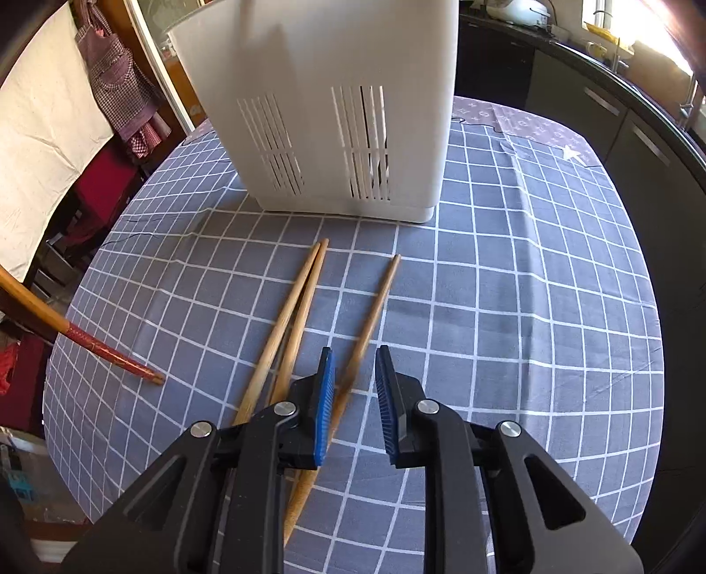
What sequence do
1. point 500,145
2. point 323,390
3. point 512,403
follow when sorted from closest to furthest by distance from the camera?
point 323,390
point 512,403
point 500,145

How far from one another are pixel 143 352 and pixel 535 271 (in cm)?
27.6

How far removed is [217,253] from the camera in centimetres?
18.4

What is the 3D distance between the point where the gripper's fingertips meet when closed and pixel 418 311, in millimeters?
46

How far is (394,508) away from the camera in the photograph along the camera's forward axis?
0.098m

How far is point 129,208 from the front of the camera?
25.6cm

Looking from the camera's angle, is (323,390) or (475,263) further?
(475,263)

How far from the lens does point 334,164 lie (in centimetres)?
14.0

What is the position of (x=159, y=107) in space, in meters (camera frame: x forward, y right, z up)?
(0.737, -0.812, 0.782)

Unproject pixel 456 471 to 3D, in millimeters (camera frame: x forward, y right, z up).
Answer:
(52, 26, -44)

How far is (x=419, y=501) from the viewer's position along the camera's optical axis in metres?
0.098

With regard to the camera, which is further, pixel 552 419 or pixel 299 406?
pixel 552 419

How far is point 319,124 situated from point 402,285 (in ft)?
0.321

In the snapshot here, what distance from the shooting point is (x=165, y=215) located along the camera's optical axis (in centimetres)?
22.5

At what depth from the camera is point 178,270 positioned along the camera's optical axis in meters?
0.184

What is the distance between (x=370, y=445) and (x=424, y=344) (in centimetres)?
5.8

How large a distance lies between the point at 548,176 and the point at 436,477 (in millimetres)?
255

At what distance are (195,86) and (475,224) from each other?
0.631 feet

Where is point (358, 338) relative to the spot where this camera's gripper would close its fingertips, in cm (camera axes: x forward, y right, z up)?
(1.1, 0.3, 1.2)

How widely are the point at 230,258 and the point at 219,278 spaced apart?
17mm

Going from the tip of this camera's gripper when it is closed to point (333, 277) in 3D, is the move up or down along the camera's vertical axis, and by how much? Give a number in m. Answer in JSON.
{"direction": "up", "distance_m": 0.045}

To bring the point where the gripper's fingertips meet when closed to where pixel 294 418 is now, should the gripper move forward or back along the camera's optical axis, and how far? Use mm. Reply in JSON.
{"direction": "back", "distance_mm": 53}

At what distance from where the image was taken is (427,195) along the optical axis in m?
0.145

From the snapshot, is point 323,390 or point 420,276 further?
point 420,276

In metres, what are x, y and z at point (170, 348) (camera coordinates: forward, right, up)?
(0.153, -0.122, -0.039)

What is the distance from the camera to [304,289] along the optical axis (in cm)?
15.9

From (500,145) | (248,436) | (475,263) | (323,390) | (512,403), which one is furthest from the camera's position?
(500,145)
